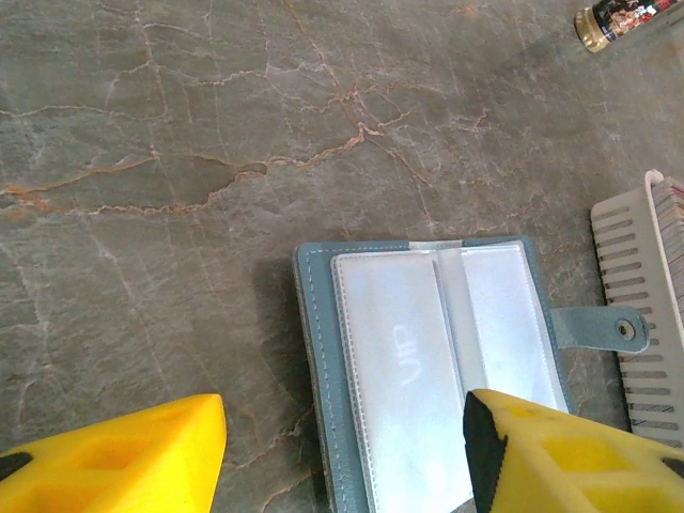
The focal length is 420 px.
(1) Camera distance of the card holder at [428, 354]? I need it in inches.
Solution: 6.2 inches
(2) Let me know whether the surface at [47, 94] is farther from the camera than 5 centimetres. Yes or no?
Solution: Yes
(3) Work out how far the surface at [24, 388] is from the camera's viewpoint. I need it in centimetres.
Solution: 9.4 centimetres
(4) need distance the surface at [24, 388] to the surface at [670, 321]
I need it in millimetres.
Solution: 307 millimetres
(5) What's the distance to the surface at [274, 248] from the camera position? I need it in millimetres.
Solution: 141 millimetres
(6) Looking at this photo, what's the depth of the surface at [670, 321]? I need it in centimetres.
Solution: 24.5 centimetres
